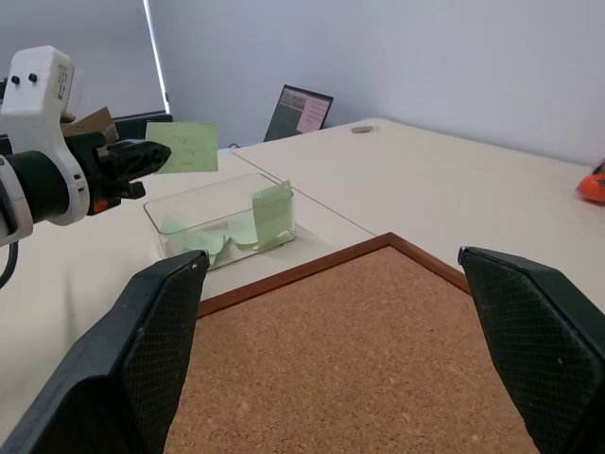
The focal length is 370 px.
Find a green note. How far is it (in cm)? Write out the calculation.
Pixel: (192, 142)
Edges: (181, 122), (181, 172)
Span in pixels = 172 - 122 = 50 px
Real span ≈ 4.7 cm
Depth = focal length · real span / span in pixels = 370 · 4.7 / 50 = 34.8 cm
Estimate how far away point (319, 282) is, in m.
0.34
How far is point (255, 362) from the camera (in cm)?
26.1
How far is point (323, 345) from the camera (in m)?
0.27
